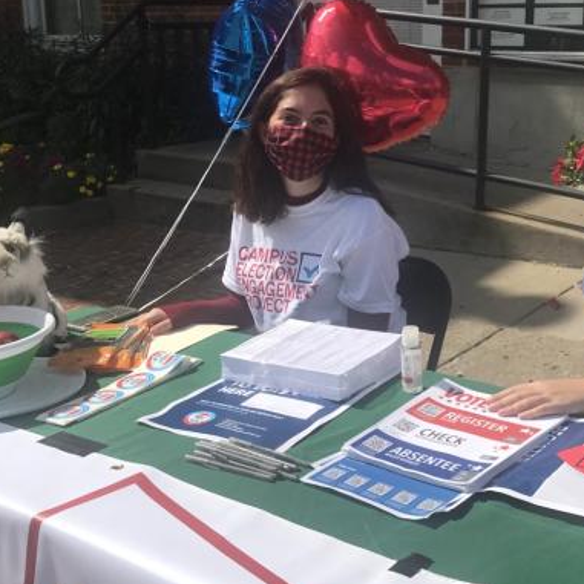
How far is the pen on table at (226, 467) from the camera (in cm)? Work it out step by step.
Edges: (185, 457), (277, 477)
True span ≈ 16.1 cm
Span in pixels = √((277 - 185)² + (477 - 457)²) = 94 px
Focal length ≈ 950 px
Depth = focal length · true span / span in pixels = 950 · 16.1 / 94 = 162.7 cm
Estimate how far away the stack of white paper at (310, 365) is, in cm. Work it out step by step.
Edges: (227, 350), (398, 373)
True span ≈ 36.0 cm
Span in pixels = √((398 - 227)² + (373 - 350)²) = 173 px
Depth = focal length · true span / span in pixels = 950 · 36.0 / 173 = 197.7 cm
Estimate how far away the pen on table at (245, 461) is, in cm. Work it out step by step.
Edges: (193, 447), (302, 471)
True span ≈ 19.1 cm
Span in pixels = √((302 - 193)² + (471 - 447)²) = 112 px
Depth = focal length · true span / span in pixels = 950 · 19.1 / 112 = 162.0 cm
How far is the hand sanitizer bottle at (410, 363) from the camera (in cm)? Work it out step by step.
Edges: (411, 325), (412, 393)
True span ≈ 13.8 cm
Span in pixels = √((412 - 411)² + (393 - 325)²) = 68 px
Depth = focal length · true span / span in pixels = 950 · 13.8 / 68 = 192.8 cm
